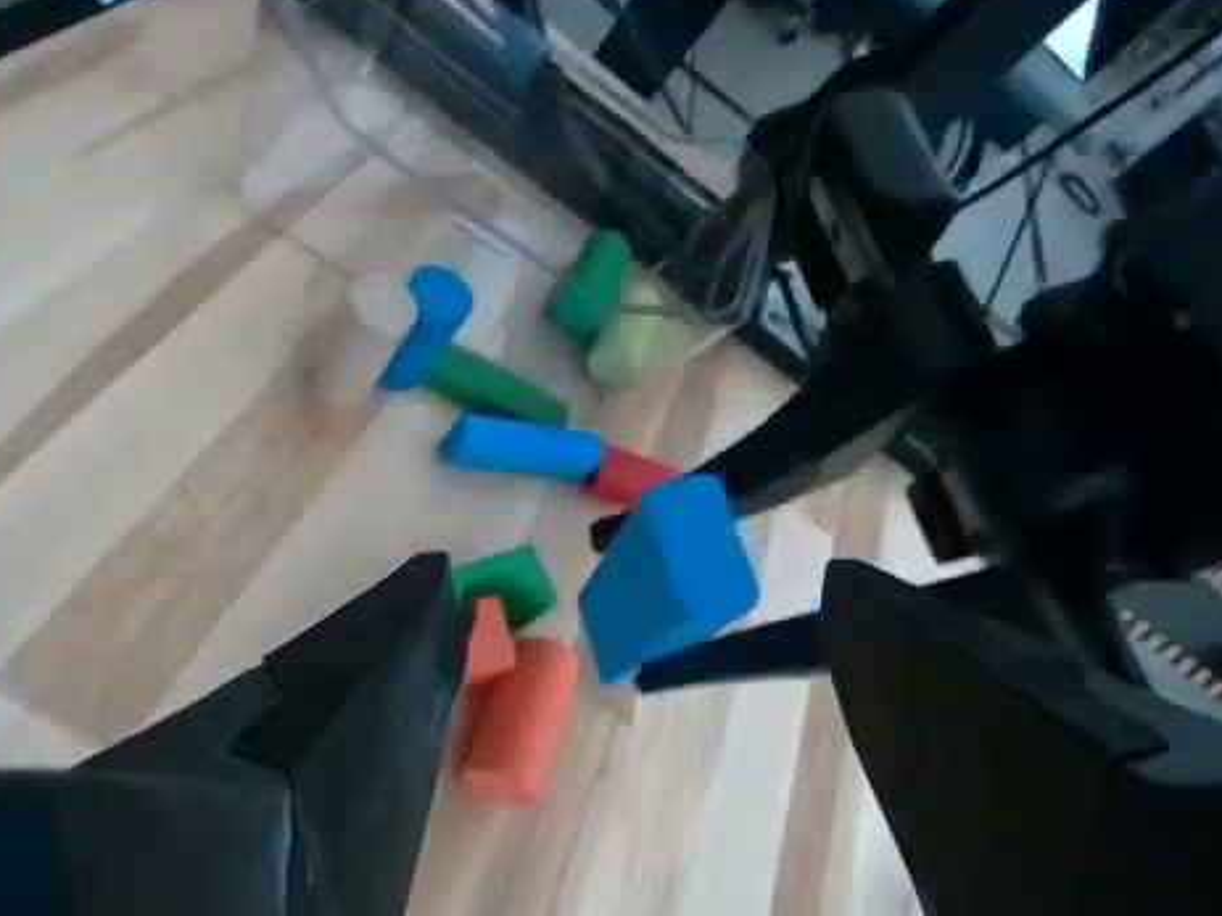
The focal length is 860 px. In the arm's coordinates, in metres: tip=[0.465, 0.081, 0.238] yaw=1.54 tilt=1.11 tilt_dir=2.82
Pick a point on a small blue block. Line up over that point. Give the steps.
Small blue block: pixel (489, 442)
Going straight down, the gripper lands at: (220, 905)
Offset right in the picture ~ 0.065 m
Offset up in the picture ~ 0.194 m
Picture right, in the arm's axes = (cos(yaw), sin(yaw)) = (cos(1.54), sin(1.54)) = (0.031, 1.000)
Picture up, in the arm's axes = (-sin(yaw), cos(yaw)) = (-1.000, 0.031)
Move = offset right * picture right + offset up * picture up = 0.065 * (0.031, 1.000) + 0.194 * (-1.000, 0.031) = (-0.192, 0.071) m
Goal = tip + move = (0.465, 0.081) + (-0.192, 0.071) = (0.273, 0.152) m
Length of the move = sqrt((-0.192)**2 + 0.071**2) = 0.205 m
Already lined up (within 0.02 m)? 0.205 >= 0.02, so no
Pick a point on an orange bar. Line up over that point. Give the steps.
Orange bar: pixel (518, 729)
Going straight down, the gripper lands at: (220, 905)
Offset right in the picture ~ 0.088 m
Offset up in the picture ~ 0.065 m
Picture right, in the arm's axes = (cos(yaw), sin(yaw)) = (cos(1.54), sin(1.54)) = (0.031, 1.000)
Picture up, in the arm's axes = (-sin(yaw), cos(yaw)) = (-1.000, 0.031)
Move = offset right * picture right + offset up * picture up = 0.088 * (0.031, 1.000) + 0.065 * (-1.000, 0.031) = (-0.062, 0.090) m
Goal = tip + move = (0.465, 0.081) + (-0.062, 0.090) = (0.403, 0.171) m
Length of the move = sqrt((-0.062)**2 + 0.090**2) = 0.109 m
Already lined up (within 0.02 m)? 0.109 >= 0.02, so no
